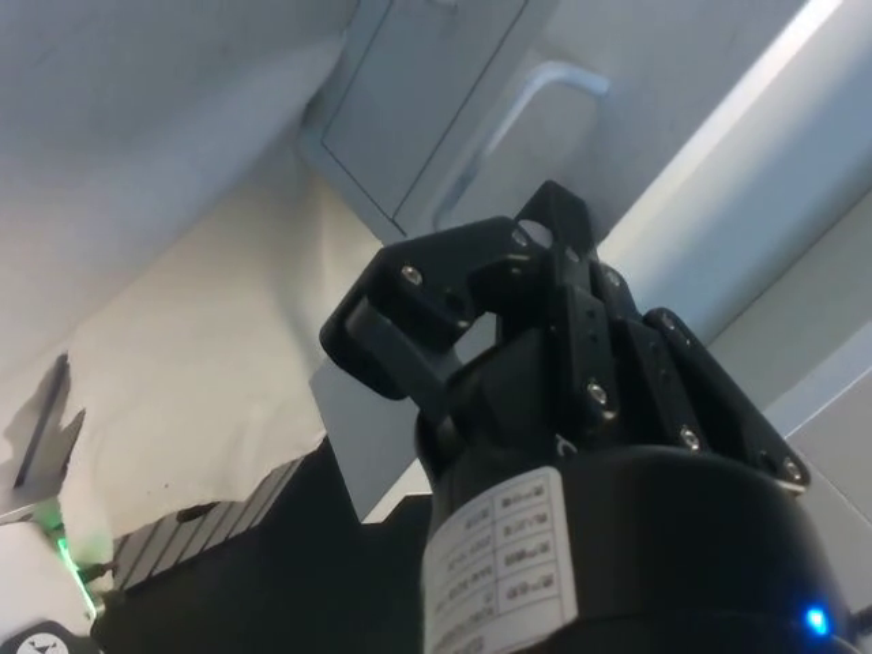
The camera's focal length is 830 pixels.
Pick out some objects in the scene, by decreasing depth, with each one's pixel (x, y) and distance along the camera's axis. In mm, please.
white cloth: [191, 384], 725 mm
gray cabinet: [413, 83], 489 mm

